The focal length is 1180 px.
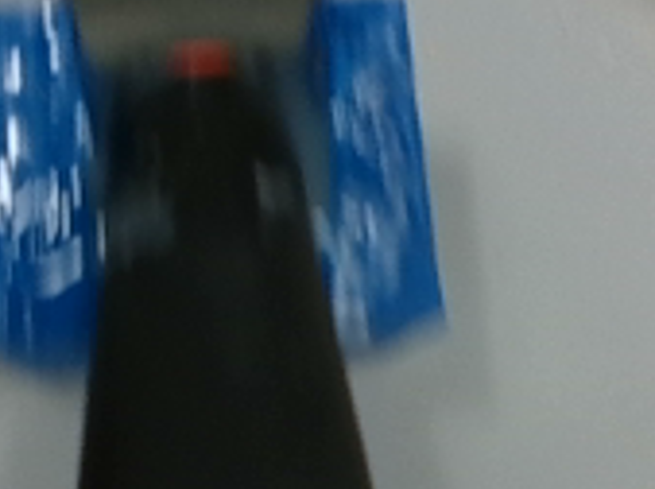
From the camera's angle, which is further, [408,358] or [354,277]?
[408,358]

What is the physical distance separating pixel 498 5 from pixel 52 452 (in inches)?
4.03

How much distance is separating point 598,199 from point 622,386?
0.03 m

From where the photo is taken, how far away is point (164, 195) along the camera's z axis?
0.381ft

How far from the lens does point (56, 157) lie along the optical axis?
131 millimetres

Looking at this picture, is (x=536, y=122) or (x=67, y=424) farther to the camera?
(x=536, y=122)

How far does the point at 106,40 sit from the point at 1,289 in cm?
6.8

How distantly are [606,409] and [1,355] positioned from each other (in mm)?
83

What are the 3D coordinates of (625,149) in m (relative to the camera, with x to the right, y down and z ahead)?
(0.046, -0.015, 0.186)

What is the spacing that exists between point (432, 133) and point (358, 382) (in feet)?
0.14

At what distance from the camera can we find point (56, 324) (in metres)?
0.13

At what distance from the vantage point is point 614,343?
169 millimetres

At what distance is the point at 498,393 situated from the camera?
0.16 meters

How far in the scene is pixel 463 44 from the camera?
0.19 meters

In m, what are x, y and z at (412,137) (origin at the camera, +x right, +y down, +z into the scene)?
(0.010, -0.012, 0.133)

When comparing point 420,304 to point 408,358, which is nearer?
point 420,304

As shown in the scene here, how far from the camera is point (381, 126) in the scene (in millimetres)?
133

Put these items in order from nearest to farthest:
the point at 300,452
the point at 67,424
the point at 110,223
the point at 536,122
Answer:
the point at 300,452, the point at 110,223, the point at 67,424, the point at 536,122

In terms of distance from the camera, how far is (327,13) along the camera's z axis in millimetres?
137

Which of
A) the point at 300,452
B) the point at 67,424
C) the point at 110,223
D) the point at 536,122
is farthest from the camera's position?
the point at 536,122

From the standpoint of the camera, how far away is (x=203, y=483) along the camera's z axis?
9.3cm

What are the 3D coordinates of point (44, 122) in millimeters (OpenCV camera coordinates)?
(-31, -13, 131)

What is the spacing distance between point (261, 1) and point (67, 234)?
0.08 metres
